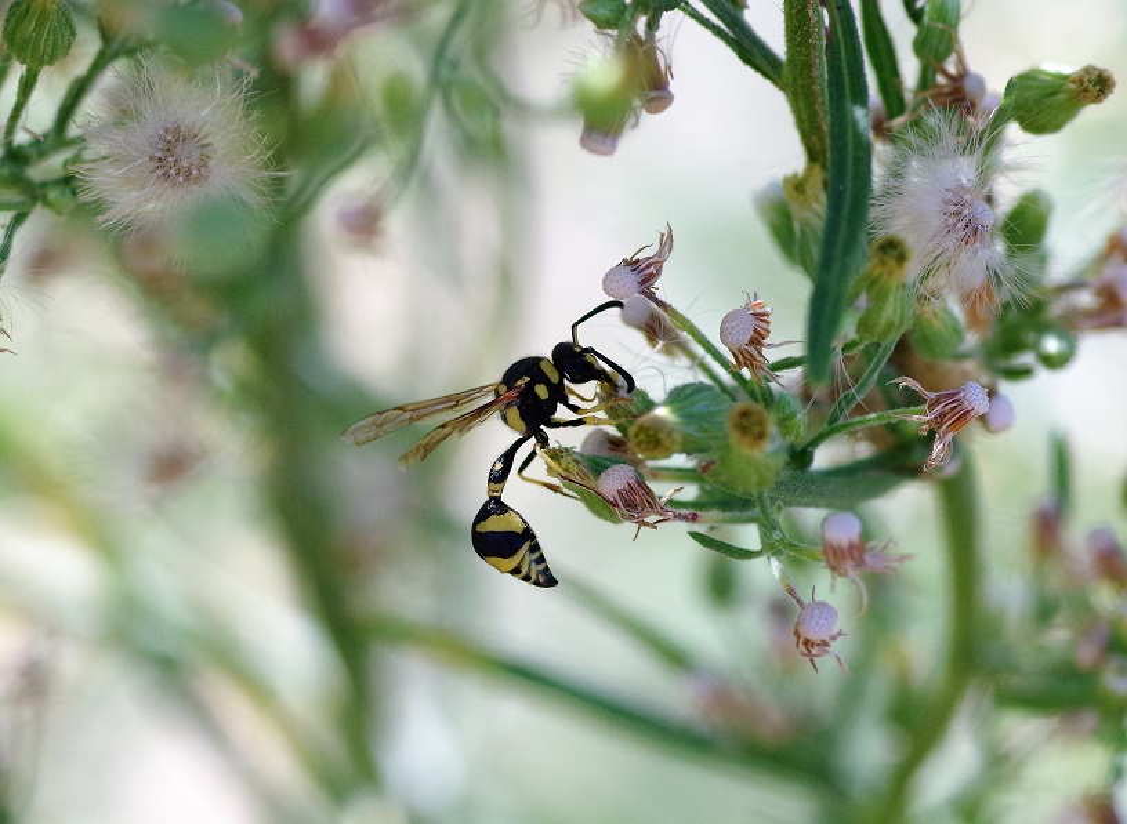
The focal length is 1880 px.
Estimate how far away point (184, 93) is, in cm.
12.5
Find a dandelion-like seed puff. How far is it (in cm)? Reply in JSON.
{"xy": [170, 149], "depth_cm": 12.6}
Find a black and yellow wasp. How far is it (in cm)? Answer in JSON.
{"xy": [519, 414], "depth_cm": 14.3}
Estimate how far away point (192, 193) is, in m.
0.13
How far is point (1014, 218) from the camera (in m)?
0.13
